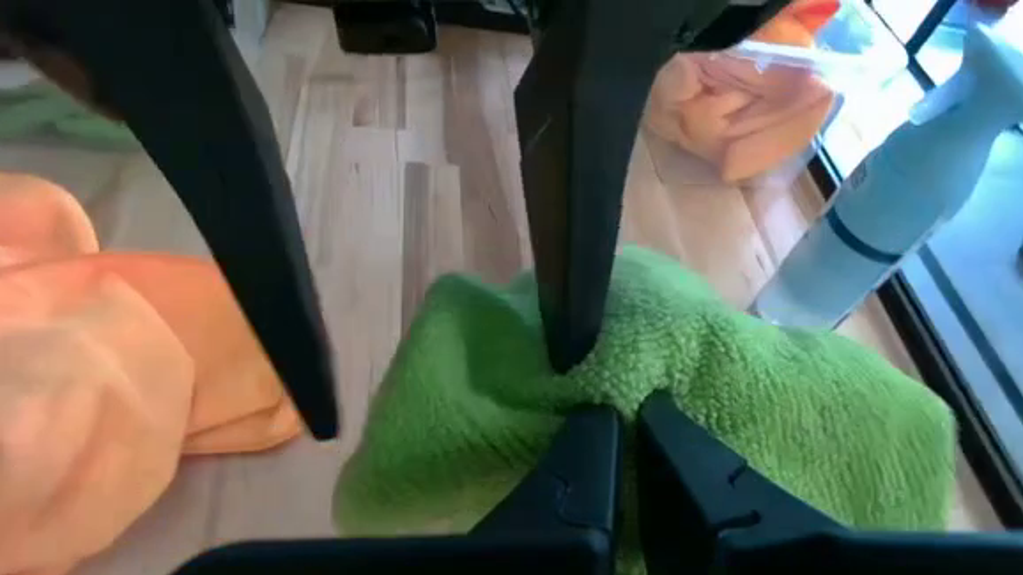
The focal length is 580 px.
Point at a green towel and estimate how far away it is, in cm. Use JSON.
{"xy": [832, 421], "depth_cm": 11.6}
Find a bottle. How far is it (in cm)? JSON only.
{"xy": [907, 191], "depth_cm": 31.0}
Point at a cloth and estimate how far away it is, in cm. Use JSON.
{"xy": [740, 114], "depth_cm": 48.7}
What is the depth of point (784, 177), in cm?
57.1
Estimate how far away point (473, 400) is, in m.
0.108
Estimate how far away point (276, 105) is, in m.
0.483
